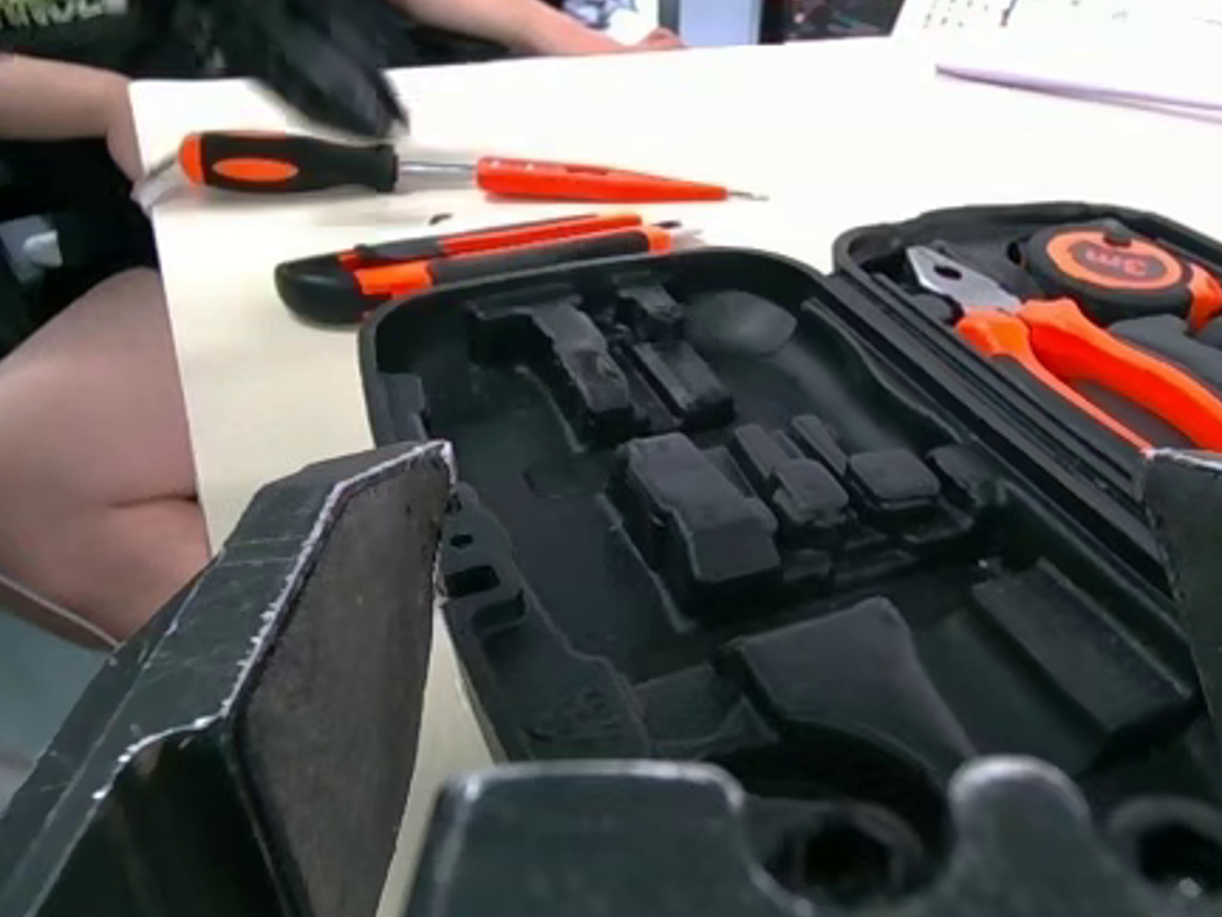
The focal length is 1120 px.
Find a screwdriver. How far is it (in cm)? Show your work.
Location: (244, 162)
Edges: (179, 160), (716, 184)
Span in the image = √((716 − 179)² + (184 − 160)²) = 538 px
Real span ≈ 21.6 cm
Depth = focal length × real span ÷ span in the image = 1120 × 21.6 ÷ 538 = 45.0 cm
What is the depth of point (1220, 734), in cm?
8.6
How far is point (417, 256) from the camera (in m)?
0.362
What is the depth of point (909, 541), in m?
0.255
